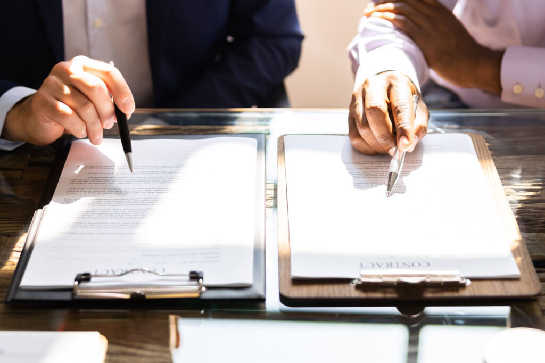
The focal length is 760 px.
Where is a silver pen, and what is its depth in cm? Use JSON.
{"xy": [398, 158], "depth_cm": 80.5}
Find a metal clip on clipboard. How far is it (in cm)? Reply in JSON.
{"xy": [142, 290], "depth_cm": 68.4}
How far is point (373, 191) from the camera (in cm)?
78.6
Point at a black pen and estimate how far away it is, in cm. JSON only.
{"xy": [123, 133], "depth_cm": 82.8}
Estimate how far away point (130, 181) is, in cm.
80.8
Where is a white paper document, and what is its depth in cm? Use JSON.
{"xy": [151, 211], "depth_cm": 76.5}
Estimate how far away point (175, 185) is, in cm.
79.8
